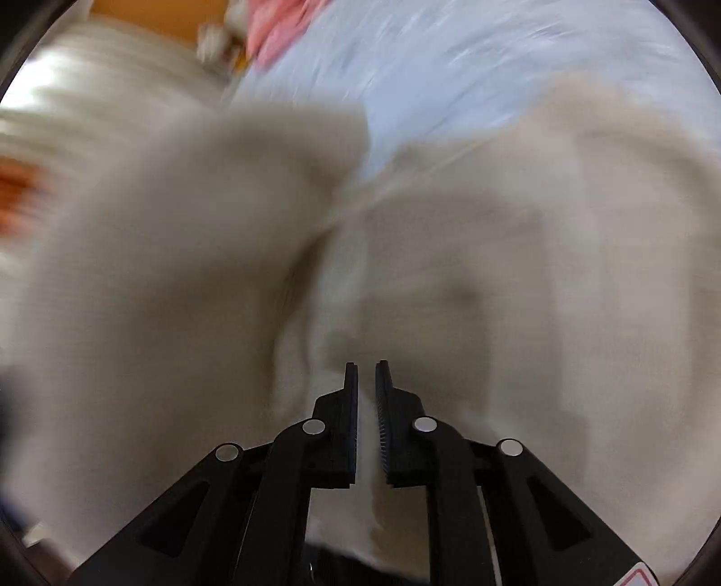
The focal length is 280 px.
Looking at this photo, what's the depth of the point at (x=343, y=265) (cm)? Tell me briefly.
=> Roughly 17.5cm from the viewpoint.
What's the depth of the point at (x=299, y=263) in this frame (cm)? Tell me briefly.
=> The depth is 19.3cm.
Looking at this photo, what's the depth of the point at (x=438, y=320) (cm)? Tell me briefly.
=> 13.2cm.
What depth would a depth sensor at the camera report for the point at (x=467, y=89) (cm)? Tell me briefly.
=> Its depth is about 14.9cm.
